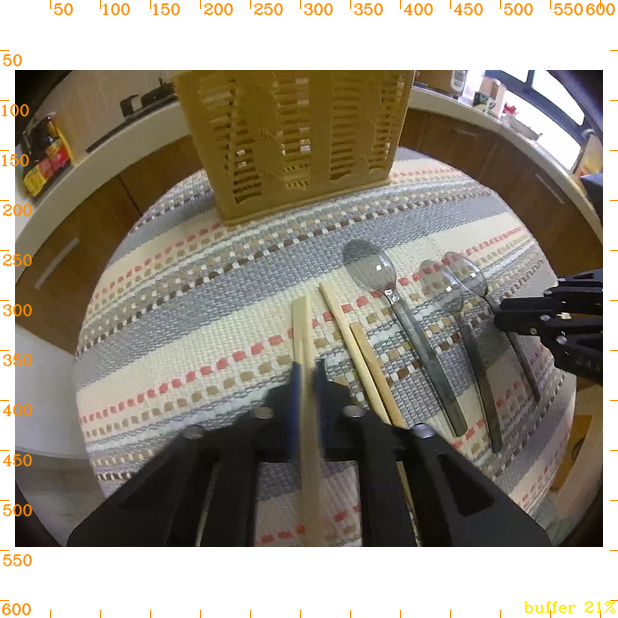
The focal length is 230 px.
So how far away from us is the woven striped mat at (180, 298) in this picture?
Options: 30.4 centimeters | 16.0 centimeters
16.0 centimeters
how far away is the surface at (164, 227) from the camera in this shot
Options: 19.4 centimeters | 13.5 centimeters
19.4 centimeters
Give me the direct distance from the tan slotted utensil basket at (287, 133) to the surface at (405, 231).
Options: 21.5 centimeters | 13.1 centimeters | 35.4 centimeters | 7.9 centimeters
13.1 centimeters
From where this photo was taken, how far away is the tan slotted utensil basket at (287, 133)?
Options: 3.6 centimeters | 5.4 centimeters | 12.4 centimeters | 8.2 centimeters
12.4 centimeters
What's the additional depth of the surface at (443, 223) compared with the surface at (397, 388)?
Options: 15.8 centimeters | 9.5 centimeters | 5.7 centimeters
5.7 centimeters
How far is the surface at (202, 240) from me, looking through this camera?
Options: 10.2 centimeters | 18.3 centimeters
18.3 centimeters
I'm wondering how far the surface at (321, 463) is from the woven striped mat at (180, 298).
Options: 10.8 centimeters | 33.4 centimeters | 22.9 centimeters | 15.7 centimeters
15.7 centimeters
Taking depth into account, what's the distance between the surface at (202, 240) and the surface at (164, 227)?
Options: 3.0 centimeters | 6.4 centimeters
6.4 centimeters
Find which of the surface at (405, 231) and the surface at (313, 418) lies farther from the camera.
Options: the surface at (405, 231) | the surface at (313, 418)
the surface at (405, 231)
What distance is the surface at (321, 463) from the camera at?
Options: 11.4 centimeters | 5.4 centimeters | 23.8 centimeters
11.4 centimeters
